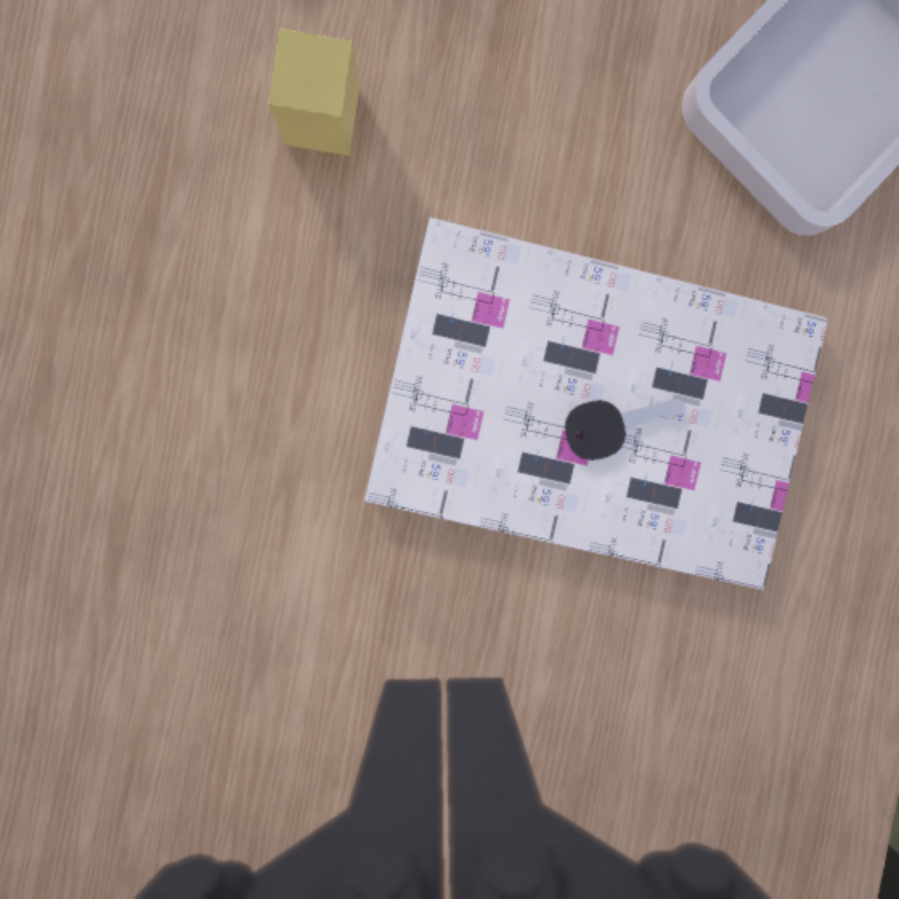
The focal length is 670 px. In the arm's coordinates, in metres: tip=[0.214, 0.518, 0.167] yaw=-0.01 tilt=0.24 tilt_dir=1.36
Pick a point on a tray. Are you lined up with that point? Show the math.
Tray: pixel (805, 106)
Spot straight below the gripper: (417, 519)
Error right in the picture ≈ 0.189 m
Error up in the picture ≈ 0.194 m
Picture right, in the arm's axes = (cos(yaw), sin(yaw)) = (cos(-0.01), sin(-0.01)) = (1.000, -0.010)
Picture up, in the arm's axes = (-sin(yaw), cos(yaw)) = (0.010, 1.000)
Move = error right × picture right + error up × picture up = 0.189 × (1.000, -0.010) + 0.194 × (0.010, 1.000) = (0.191, 0.192) m
New position = tip + move = (0.214, 0.518) + (0.191, 0.192) = (0.405, 0.710) m
Distance to move = √(0.191² + 0.192²) = 0.271 m
Lined up (within 0.02 m)? 0.271 ≥ 0.02, so no
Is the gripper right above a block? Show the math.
Block: pixel (315, 92)
Spot straight below the gripper: (417, 519)
Error right in the picture ≈ -0.039 m
Error up in the picture ≈ 0.180 m
Picture right, in the arm's axes = (cos(yaw), sin(yaw)) = (cos(-0.01), sin(-0.01)) = (1.000, -0.010)
Picture up, in the arm's axes = (-sin(yaw), cos(yaw)) = (0.010, 1.000)
Move = error right × picture right + error up × picture up = -0.039 × (1.000, -0.010) + 0.180 × (0.010, 1.000) = (-0.037, 0.180) m
New position = tip + move = (0.214, 0.518) + (-0.037, 0.180) = (0.177, 0.698) m
Distance to move = √((-0.037)² + 0.180²) = 0.184 m
Lined up (within 0.02 m)? 0.184 ≥ 0.02, so no
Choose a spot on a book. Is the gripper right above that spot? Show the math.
Book: pixel (567, 349)
Spot straight below the gripper: (417, 519)
Error right in the picture ≈ 0.070 m
Error up in the picture ≈ 0.078 m
Picture right, in the arm's axes = (cos(yaw), sin(yaw)) = (cos(-0.01), sin(-0.01)) = (1.000, -0.010)
Picture up, in the arm's axes = (-sin(yaw), cos(yaw)) = (0.010, 1.000)
Move = error right × picture right + error up × picture up = 0.070 × (1.000, -0.010) + 0.078 × (0.010, 1.000) = (0.071, 0.077) m
New position = tip + move = (0.214, 0.518) + (0.071, 0.077) = (0.285, 0.595) m
Distance to move = √(0.071² + 0.077²) = 0.105 m
Lined up (within 0.02 m)? 0.105 ≥ 0.02, so no
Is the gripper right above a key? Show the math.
Key: pixel (610, 426)
Spot straight below the gripper: (417, 519)
Error right in the picture ≈ 0.090 m
Error up in the picture ≈ 0.042 m
Picture right, in the arm's axes = (cos(yaw), sin(yaw)) = (cos(-0.01), sin(-0.01)) = (1.000, -0.010)
Picture up, in the arm's axes = (-sin(yaw), cos(yaw)) = (0.010, 1.000)
Move = error right × picture right + error up × picture up = 0.090 × (1.000, -0.010) + 0.042 × (0.010, 1.000) = (0.090, 0.041) m
New position = tip + move = (0.214, 0.518) + (0.090, 0.041) = (0.304, 0.559) m
Distance to move = √(0.090² + 0.041²) = 0.099 m
Lined up (within 0.02 m)? 0.099 ≥ 0.02, so no
